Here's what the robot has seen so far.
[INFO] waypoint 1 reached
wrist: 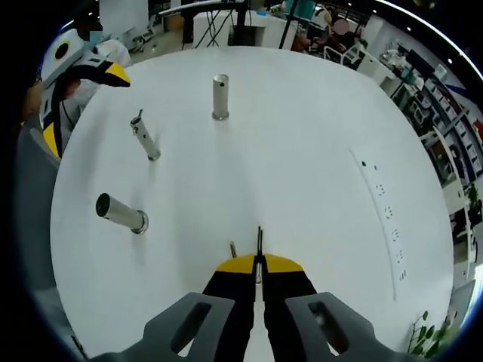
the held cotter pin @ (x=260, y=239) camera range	15.0 cm
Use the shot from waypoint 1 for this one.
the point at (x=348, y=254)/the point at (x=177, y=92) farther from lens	The point at (x=177, y=92)
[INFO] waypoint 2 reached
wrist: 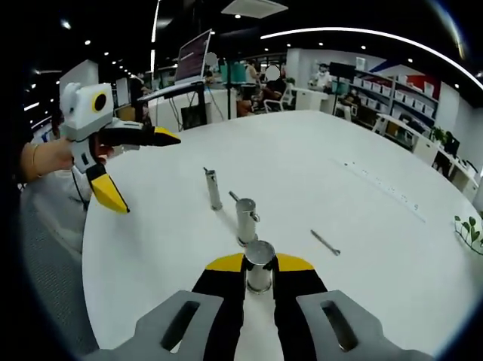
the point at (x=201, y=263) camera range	16.1 cm
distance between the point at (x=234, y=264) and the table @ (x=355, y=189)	28.6 cm
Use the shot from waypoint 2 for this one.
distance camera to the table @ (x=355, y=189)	27.1 cm
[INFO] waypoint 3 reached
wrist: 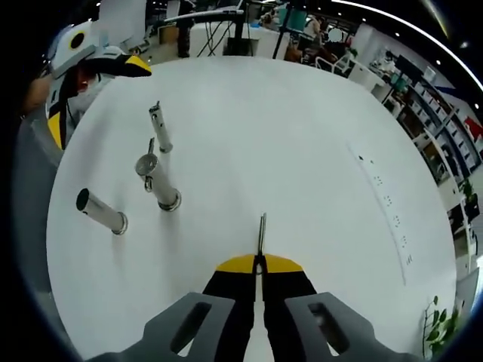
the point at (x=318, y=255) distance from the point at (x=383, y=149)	33.8 cm
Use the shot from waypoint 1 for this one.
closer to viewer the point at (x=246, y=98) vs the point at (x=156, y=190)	The point at (x=156, y=190)
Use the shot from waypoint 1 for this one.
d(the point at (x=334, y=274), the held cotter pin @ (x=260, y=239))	10.1 cm
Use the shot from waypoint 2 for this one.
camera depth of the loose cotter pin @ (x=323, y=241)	18.4 cm
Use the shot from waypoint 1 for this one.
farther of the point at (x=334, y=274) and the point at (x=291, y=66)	The point at (x=291, y=66)
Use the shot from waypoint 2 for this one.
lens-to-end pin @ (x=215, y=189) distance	20.7 cm
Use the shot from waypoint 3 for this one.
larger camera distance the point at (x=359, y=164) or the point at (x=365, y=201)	The point at (x=359, y=164)
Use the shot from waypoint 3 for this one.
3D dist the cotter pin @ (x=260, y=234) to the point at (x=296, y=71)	51.5 cm
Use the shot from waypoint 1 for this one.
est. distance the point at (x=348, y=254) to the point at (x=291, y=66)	44.3 cm
